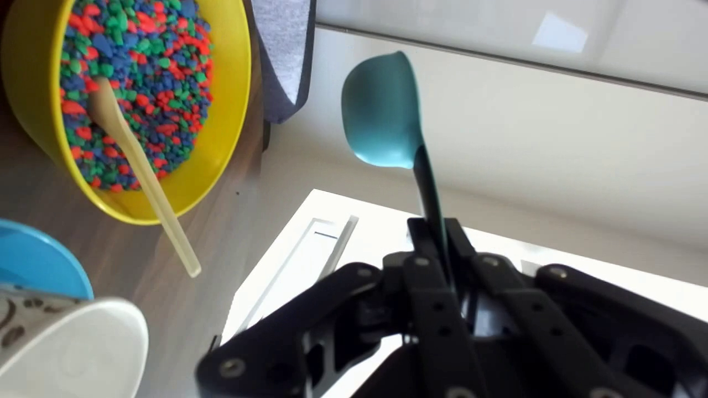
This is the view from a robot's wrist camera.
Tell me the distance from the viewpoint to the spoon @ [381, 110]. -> 7.3 inches
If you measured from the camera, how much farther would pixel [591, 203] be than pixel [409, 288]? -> 62.8 inches
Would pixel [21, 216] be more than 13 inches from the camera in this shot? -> no
